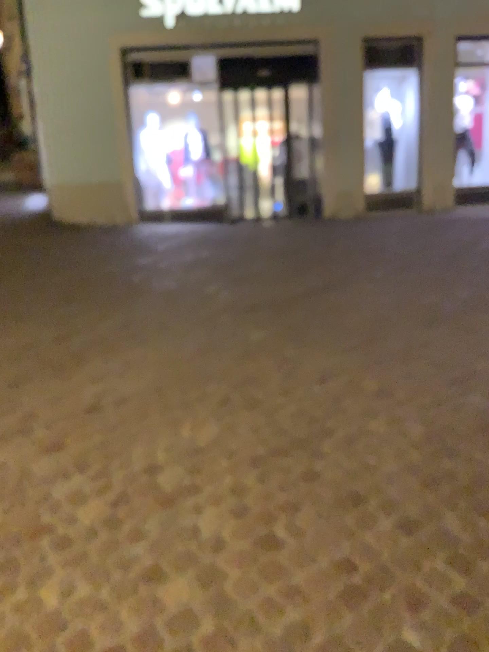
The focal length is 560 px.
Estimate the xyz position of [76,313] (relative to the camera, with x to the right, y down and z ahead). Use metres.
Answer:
(-1.23, -0.04, 4.11)

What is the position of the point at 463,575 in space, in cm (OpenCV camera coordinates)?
(69, 80, 174)

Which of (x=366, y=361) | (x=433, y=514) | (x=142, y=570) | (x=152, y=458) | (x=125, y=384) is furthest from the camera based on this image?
(x=366, y=361)

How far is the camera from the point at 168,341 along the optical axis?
3576mm

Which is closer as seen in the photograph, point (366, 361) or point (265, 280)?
point (366, 361)

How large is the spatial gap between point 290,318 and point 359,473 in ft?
5.99

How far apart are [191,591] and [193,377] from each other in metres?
1.50

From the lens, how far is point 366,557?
181 cm

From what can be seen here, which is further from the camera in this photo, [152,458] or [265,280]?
[265,280]

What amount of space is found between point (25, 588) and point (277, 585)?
0.77 m

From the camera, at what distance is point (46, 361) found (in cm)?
331

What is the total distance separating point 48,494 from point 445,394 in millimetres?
1951

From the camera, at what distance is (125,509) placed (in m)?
2.03

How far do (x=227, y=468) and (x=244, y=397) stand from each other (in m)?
0.63

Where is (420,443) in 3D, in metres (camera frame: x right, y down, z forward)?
(0.77, 0.54, 2.44)

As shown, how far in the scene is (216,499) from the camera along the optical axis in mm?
2088

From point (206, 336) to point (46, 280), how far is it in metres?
2.06

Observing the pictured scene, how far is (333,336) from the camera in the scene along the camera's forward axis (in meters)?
3.63

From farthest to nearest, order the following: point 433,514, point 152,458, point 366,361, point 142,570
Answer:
point 366,361, point 152,458, point 433,514, point 142,570

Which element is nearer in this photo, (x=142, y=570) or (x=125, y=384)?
(x=142, y=570)

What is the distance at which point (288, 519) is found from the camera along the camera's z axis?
1979mm

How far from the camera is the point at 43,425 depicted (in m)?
2.62

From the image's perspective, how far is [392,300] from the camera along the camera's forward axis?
4.28 m
